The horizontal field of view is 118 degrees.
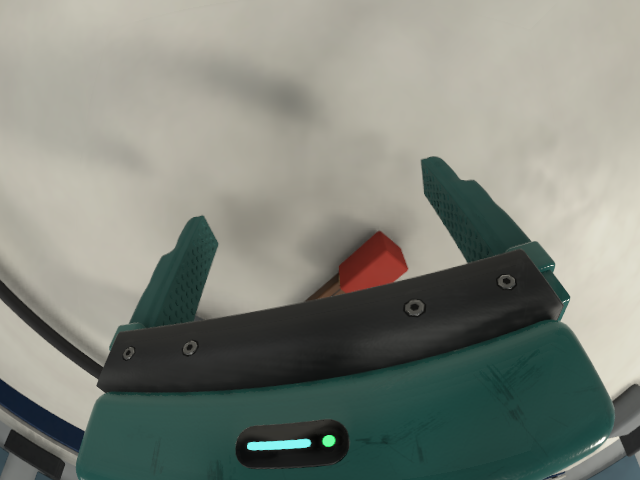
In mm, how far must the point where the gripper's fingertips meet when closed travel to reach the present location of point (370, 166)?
70

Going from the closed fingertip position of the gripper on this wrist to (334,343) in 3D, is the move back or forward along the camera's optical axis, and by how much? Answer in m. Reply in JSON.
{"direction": "back", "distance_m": 0.094}

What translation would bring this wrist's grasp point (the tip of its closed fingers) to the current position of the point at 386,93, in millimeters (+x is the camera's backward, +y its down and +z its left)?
(-24, -72, -45)

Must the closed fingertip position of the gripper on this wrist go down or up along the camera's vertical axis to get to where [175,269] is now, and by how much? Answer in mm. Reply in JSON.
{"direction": "down", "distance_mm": 30}

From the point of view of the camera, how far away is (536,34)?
143 millimetres

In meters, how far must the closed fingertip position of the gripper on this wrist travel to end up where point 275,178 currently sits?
0.07

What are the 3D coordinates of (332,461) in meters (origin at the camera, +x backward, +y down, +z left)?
(-0.038, 0.033, -0.002)

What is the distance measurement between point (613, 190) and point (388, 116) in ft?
0.80

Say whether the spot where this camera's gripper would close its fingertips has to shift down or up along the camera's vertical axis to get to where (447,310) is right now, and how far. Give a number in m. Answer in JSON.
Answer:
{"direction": "down", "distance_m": 0.032}

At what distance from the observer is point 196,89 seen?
0.563ft

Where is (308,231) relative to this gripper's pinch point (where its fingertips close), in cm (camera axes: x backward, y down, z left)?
(-7.8, 1.2, 0.5)

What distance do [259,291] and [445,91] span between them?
8.35 inches

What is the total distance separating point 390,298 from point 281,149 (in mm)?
156

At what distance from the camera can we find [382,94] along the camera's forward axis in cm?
17.6

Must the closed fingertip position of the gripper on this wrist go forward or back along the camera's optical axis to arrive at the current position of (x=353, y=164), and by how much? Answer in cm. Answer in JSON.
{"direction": "forward", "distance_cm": 5.0}

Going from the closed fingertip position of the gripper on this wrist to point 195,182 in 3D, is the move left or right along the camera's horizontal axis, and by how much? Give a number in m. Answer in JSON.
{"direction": "left", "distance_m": 0.085}

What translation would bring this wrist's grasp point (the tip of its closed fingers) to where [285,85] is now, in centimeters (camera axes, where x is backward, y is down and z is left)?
(-2.1, -7.6, 1.7)

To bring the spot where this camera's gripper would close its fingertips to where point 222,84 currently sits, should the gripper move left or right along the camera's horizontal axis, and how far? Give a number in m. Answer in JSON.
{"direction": "left", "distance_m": 0.057}

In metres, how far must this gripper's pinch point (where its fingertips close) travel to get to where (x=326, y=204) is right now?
0.07

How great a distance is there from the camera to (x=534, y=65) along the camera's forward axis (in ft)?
0.51
